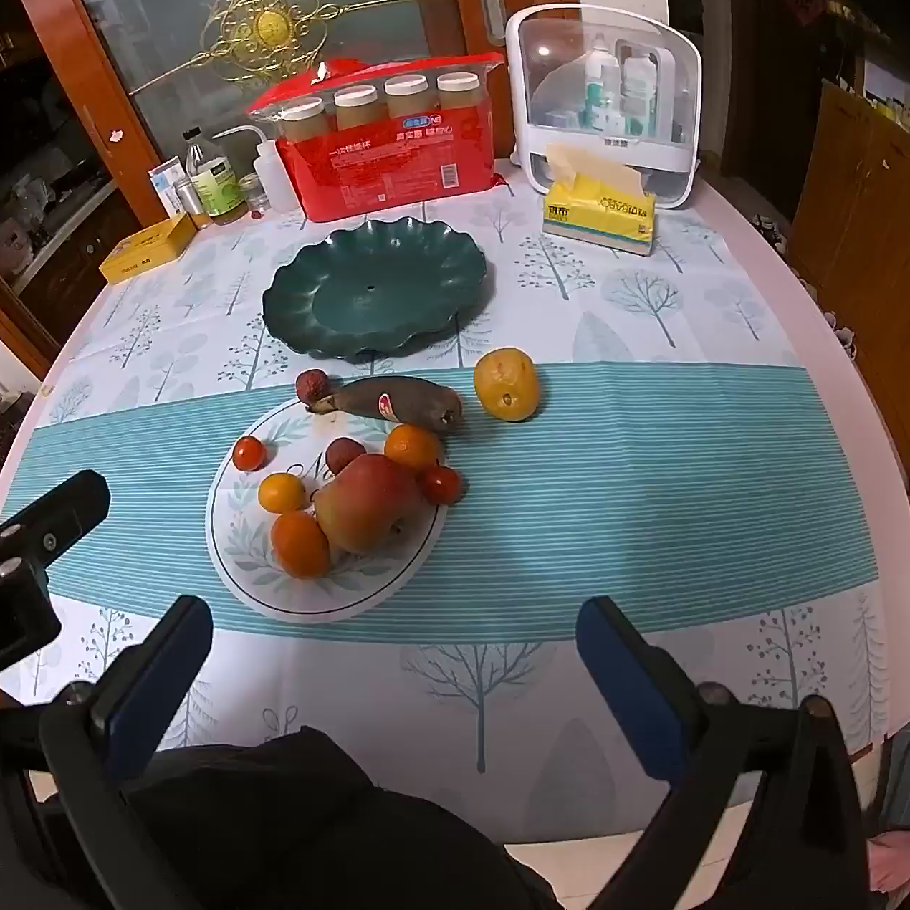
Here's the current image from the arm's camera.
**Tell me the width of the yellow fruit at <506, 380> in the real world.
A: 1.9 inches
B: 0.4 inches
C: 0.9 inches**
A

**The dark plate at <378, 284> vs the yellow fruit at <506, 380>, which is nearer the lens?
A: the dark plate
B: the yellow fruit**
B

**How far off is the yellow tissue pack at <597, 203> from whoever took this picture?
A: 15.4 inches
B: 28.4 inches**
A

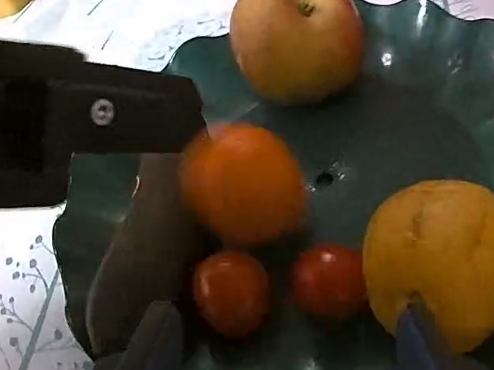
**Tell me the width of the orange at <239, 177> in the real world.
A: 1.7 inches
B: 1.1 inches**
A

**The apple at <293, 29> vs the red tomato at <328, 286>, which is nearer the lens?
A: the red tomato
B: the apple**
A

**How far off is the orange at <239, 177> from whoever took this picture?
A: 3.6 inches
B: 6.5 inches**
B

